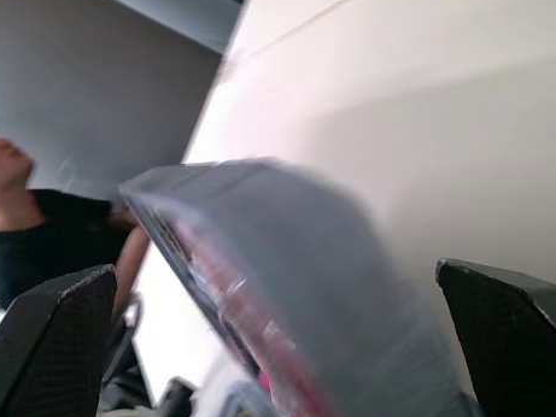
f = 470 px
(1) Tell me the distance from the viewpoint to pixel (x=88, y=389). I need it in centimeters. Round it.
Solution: 8cm.
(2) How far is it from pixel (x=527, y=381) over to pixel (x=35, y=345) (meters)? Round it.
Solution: Roughly 0.07m in a straight line.
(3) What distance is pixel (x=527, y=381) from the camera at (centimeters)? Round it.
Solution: That's 7cm.
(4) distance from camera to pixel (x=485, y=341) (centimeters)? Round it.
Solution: Looks like 8cm.
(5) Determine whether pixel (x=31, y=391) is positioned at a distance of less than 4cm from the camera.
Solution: No
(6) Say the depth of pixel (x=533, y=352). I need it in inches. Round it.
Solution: It's 3in away.
